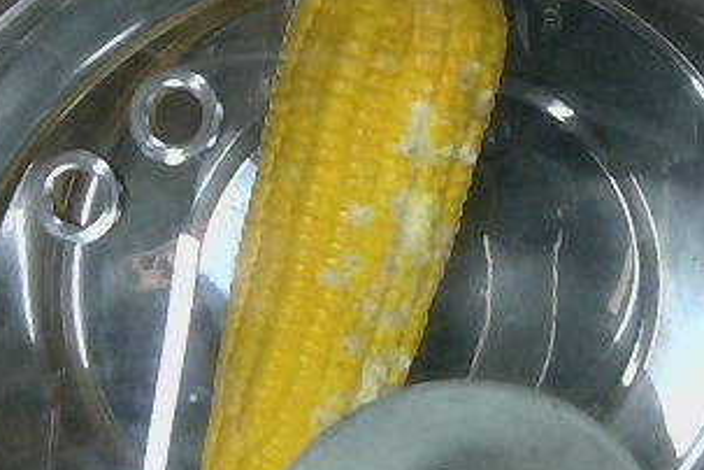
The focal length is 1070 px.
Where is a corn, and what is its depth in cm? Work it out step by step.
Pixel: (393, 54)
Edges: (237, 272), (424, 319)
Span in pixels = sqrt((424 - 237)**2 + (319 - 272)**2) = 193 px
Real span ~ 4.6 cm
Depth = focal length * real span / span in pixels = 1070 * 4.6 / 193 = 25.5 cm
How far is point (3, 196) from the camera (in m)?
0.211
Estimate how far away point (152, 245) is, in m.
0.291
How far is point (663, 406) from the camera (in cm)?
30.7
